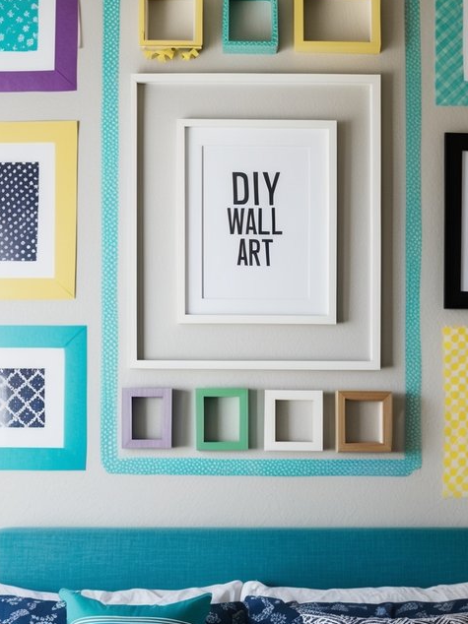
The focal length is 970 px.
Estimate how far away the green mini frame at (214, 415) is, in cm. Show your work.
Endpoints: (221, 388), (221, 451)
Physical span ≈ 17.0 cm
Apparent span = 451 − 388 = 63 px
Depth = focal length × physical span / apparent span = 970 × 17.0 / 63 = 261.7 cm
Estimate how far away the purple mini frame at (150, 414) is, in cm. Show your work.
Endpoints: (147, 387), (147, 449)
Physical span ≈ 16.7 cm
Apparent span = 449 − 387 = 62 px
Depth = focal length × physical span / apparent span = 970 × 16.7 / 62 = 261.3 cm
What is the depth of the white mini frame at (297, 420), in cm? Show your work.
Endpoints: (293, 390), (293, 451)
Physical span ≈ 16.5 cm
Apparent span = 451 − 390 = 61 px
Depth = focal length × physical span / apparent span = 970 × 16.5 / 61 = 262.4 cm
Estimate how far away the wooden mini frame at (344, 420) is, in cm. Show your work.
Endpoints: (364, 390), (364, 452)
Physical span ≈ 16.6 cm
Apparent span = 452 − 390 = 62 px
Depth = focal length × physical span / apparent span = 970 × 16.6 / 62 = 259.7 cm
